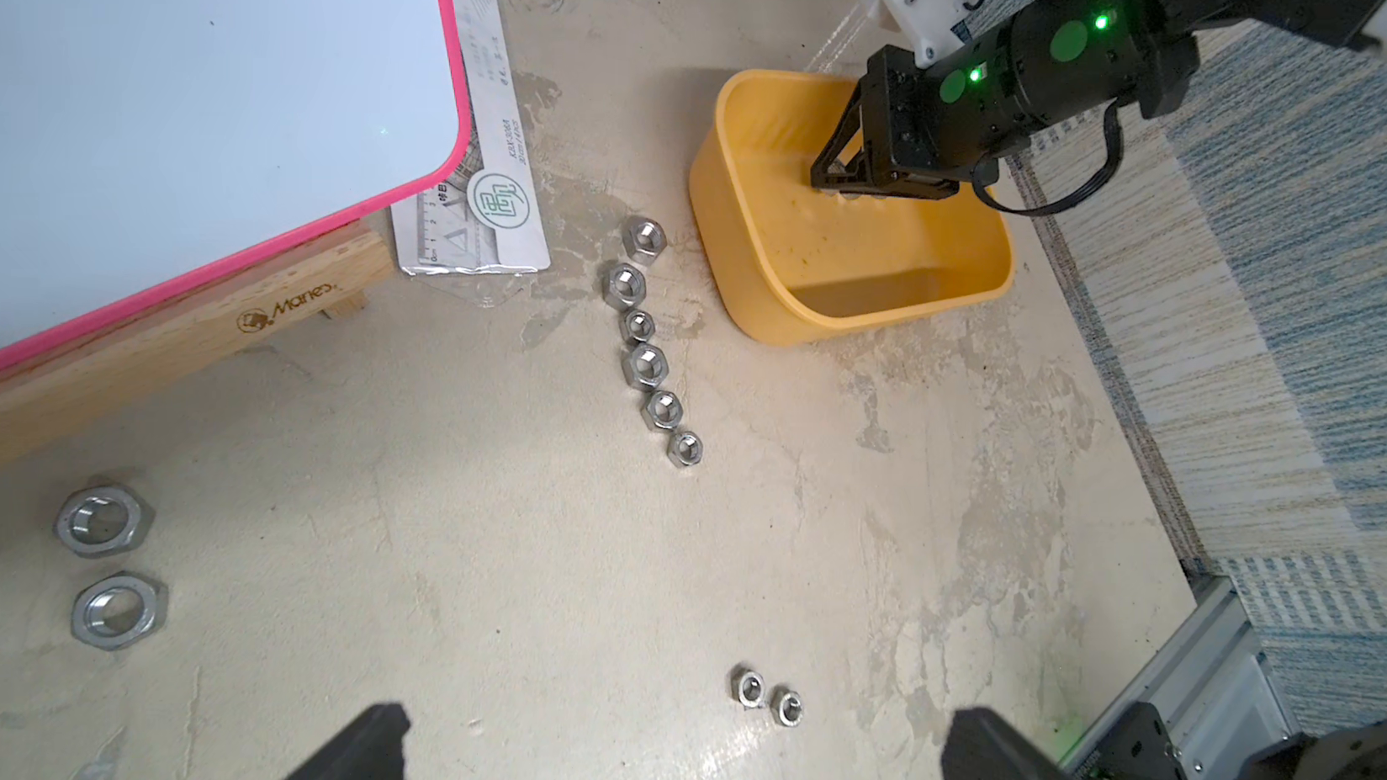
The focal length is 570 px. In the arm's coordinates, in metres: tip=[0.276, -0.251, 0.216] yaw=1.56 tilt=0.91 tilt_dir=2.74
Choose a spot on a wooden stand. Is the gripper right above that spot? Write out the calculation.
Wooden stand: pixel (29, 405)
Where the gripper would land: (504, 671)
Gap right in the picture: about -0.159 m
Gap up in the picture: about 0.077 m
Picture right, in the arm's axes = (cos(yaw), sin(yaw)) = (cos(1.56), sin(1.56)) = (0.011, 1.000)
Picture up, in the arm's axes = (-sin(yaw), cos(yaw)) = (-1.000, 0.011)
Move = gap right * picture right + gap up * picture up = -0.159 * (0.011, 1.000) + 0.077 * (-1.000, 0.011) = (-0.079, -0.158) m
Target = tip + move = (0.276, -0.251) + (-0.079, -0.158) = (0.197, -0.409) m
Distance to move = sqrt((-0.079)^2 + (-0.158)^2) = 0.177 m
Lined up (within 0.02 m)? 0.177 >= 0.02, so no
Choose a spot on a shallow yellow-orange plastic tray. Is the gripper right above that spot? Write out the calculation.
Shallow yellow-orange plastic tray: pixel (825, 265)
Where the gripper would land: (504, 671)
Gap right in the picture: about 0.199 m
Gap up in the picture: about 0.253 m
Picture right, in the arm's axes = (cos(yaw), sin(yaw)) = (cos(1.56), sin(1.56)) = (0.011, 1.000)
Picture up, in the arm's axes = (-sin(yaw), cos(yaw)) = (-1.000, 0.011)
Move = gap right * picture right + gap up * picture up = 0.199 * (0.011, 1.000) + 0.253 * (-1.000, 0.011) = (-0.251, 0.202) m
Target = tip + move = (0.276, -0.251) + (-0.251, 0.202) = (0.025, -0.049) m
Distance to move = sqrt((-0.251)^2 + 0.202^2) = 0.322 m
Lined up (within 0.02 m)? 0.322 >= 0.02, so no
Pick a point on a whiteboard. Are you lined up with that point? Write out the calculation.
Whiteboard: pixel (175, 93)
Where the gripper would land: (504, 671)
Gap right in the picture: about -0.130 m
Gap up in the picture: about 0.159 m
Picture right, in the arm's axes = (cos(yaw), sin(yaw)) = (cos(1.56), sin(1.56)) = (0.011, 1.000)
Picture up, in the arm's axes = (-sin(yaw), cos(yaw)) = (-1.000, 0.011)
Move = gap right * picture right + gap up * picture up = -0.130 * (0.011, 1.000) + 0.159 * (-1.000, 0.011) = (-0.160, -0.128) m
Target = tip + move = (0.276, -0.251) + (-0.160, -0.128) = (0.116, -0.379) m
Distance to move = sqrt((-0.160)^2 + (-0.128)^2) = 0.205 m
Lined up (within 0.02 m)? 0.205 >= 0.02, so no
